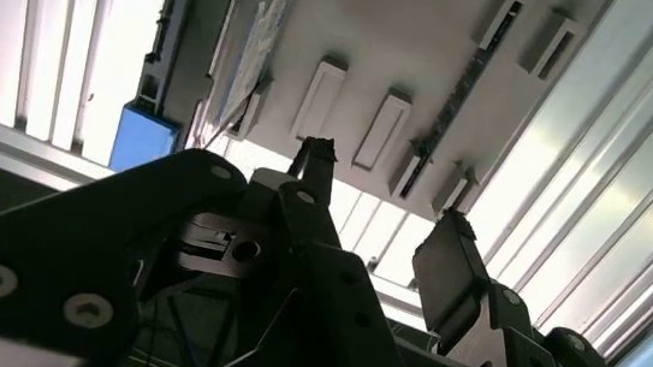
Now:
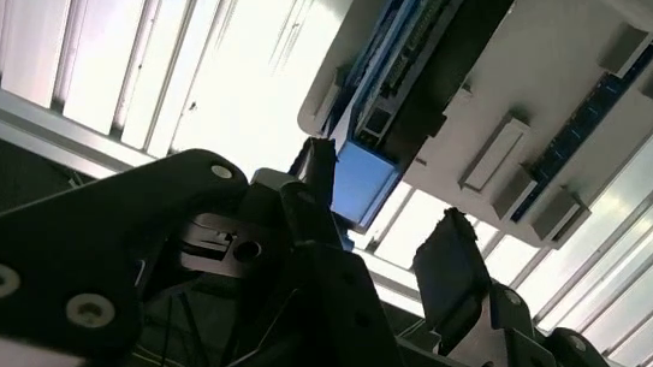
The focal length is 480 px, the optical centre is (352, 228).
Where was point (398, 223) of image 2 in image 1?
hidden
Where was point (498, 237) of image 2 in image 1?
[404, 218]
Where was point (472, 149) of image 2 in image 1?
[359, 128]
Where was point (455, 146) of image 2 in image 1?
[341, 125]
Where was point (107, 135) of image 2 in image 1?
[12, 128]
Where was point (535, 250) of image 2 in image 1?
hidden
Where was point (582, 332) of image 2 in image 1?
hidden
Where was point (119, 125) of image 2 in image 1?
[23, 118]
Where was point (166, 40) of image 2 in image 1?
[54, 34]
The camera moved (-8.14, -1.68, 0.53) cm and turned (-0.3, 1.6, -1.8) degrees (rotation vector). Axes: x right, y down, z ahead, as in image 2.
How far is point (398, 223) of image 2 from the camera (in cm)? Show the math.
Match in image 1: hidden, so can't triangulate
Depth by eye ≈ 35.7 cm
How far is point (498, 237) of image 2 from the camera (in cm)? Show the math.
Match in image 1: (404, 218)
Lens distortion: small
Corrected for the turn = (404, 218) rotated by (0.3, -1.6, 1.8) degrees = (391, 217)
Parallax in x = 391 - 498 = -107 px
Pixels from centre = 391 - 352 = 39 px
Depth = (focal length · move right - pixels from centre · move ahead) / parallax = (480 · (-8.14) - 39 · 0.53) / (-107) = (-3907.2 - 20.67) / (-107) = -3927.87 / (-107) = 36.7 cm
